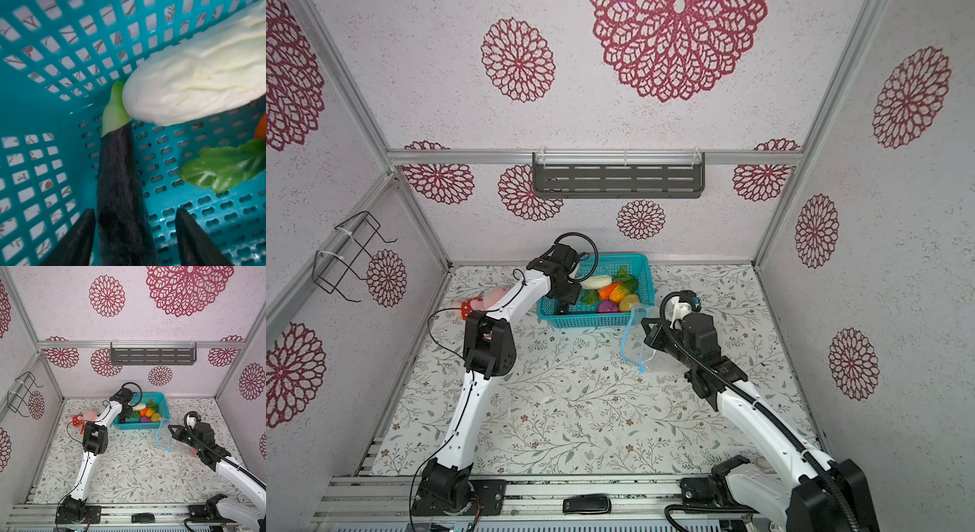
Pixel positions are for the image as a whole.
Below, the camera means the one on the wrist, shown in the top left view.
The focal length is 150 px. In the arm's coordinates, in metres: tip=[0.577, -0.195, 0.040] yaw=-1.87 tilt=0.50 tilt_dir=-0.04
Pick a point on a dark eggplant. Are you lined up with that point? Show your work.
Dark eggplant: at (116, 172)
Going straight down, the gripper lands at: (134, 217)
Offset right in the picture ~ -0.011 m
Offset up in the picture ~ 0.027 m
Picture right, in the arm's axes = (cos(yaw), sin(yaw)) = (cos(-1.87), sin(-1.87)) = (-0.295, -0.956)
Picture up, in the arm's axes = (-sin(yaw), cos(yaw)) = (0.956, -0.295)
Move = offset right * picture right + offset up * picture up = -0.011 * (-0.295, -0.956) + 0.027 * (0.956, -0.295) = (0.029, 0.003) m
Goal = tip + move = (0.577, -0.195) + (0.029, 0.003) = (0.606, -0.192) m
Distance to move = sqrt(0.029**2 + 0.003**2) = 0.029 m
Lined up (within 0.02 m)? 0.029 >= 0.02, so no
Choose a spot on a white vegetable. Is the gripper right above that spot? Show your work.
White vegetable: at (234, 62)
Going straight down, the gripper lands at: (134, 217)
Offset right in the picture ~ 0.055 m
Offset up in the picture ~ 0.086 m
Picture right, in the arm's axes = (cos(yaw), sin(yaw)) = (cos(-1.87), sin(-1.87)) = (-0.295, -0.956)
Picture up, in the arm's axes = (-sin(yaw), cos(yaw)) = (0.956, -0.295)
Move = offset right * picture right + offset up * picture up = 0.055 * (-0.295, -0.956) + 0.086 * (0.956, -0.295) = (0.066, -0.078) m
Goal = tip + move = (0.577, -0.195) + (0.066, -0.078) = (0.643, -0.273) m
Distance to move = sqrt(0.066**2 + (-0.078)**2) = 0.102 m
Lined up (within 0.02 m)? 0.102 >= 0.02, so no
